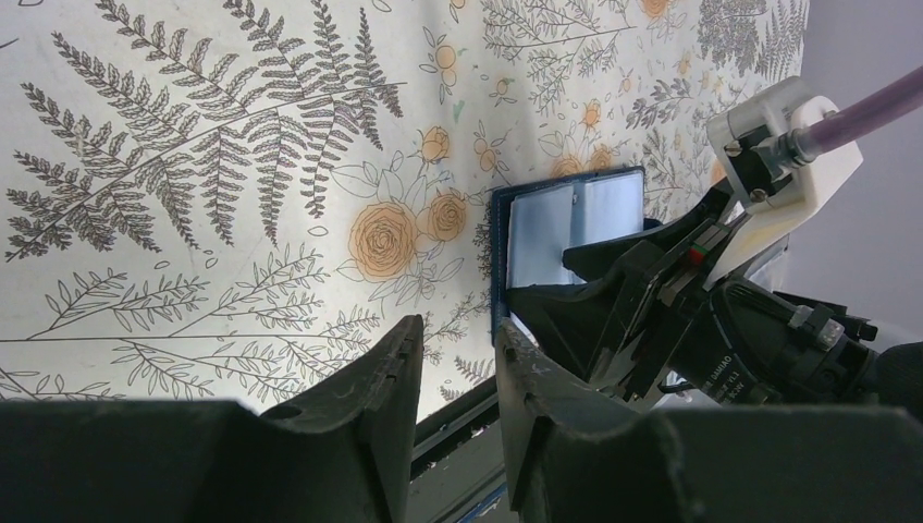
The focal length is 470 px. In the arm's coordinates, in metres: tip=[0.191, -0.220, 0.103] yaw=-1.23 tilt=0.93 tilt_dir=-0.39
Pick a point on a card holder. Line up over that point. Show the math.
Card holder: at (555, 223)
Spot straight below the gripper: (325, 271)
Offset right in the picture: about 0.152 m
Offset up in the picture: about 0.010 m
Picture right, in the arm's axes = (cos(yaw), sin(yaw)) = (cos(-1.23), sin(-1.23)) = (0.334, -0.942)
Picture up, in the arm's axes = (-sin(yaw), cos(yaw)) = (0.942, 0.334)
Move = offset right * picture right + offset up * picture up = 0.152 * (0.334, -0.942) + 0.010 * (0.942, 0.334) = (0.060, -0.140) m
Target = tip + move = (0.191, -0.220) + (0.060, -0.140) = (0.251, -0.360) m
Length of the move = sqrt(0.060^2 + (-0.140)^2) = 0.152 m
Lined up to begin with (within 0.02 m)? 0.152 >= 0.02, so no
